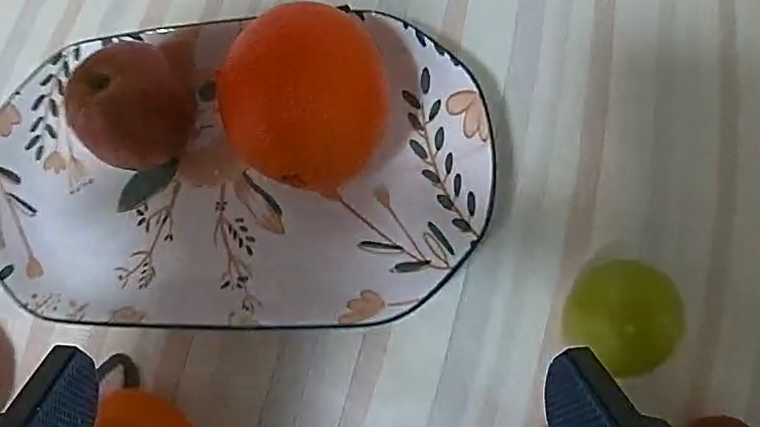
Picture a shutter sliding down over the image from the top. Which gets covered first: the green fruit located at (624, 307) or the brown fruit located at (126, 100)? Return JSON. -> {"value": "the brown fruit"}
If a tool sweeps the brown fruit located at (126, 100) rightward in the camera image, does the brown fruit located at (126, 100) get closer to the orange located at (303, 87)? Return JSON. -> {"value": "yes"}
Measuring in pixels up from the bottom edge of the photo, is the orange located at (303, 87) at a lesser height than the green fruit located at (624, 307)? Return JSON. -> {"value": "no"}
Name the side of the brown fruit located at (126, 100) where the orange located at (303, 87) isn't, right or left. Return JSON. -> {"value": "left"}
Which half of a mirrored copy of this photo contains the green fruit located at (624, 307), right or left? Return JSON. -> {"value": "left"}
